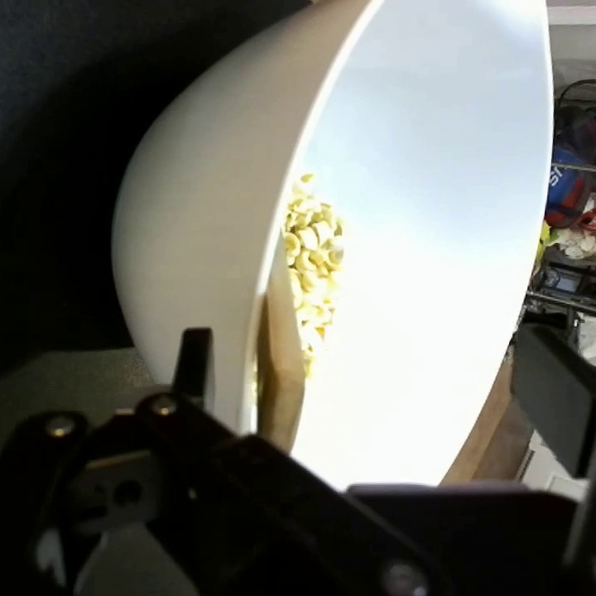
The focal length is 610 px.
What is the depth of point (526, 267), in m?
0.385
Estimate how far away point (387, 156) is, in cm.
39.1
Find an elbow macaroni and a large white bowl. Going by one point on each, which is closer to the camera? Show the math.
Elbow macaroni: at (314, 222), depth: about 40.9 cm
Large white bowl: at (413, 118), depth: about 36.5 cm
Comparison: 36.5 < 40.9
Answer: large white bowl
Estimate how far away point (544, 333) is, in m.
0.150
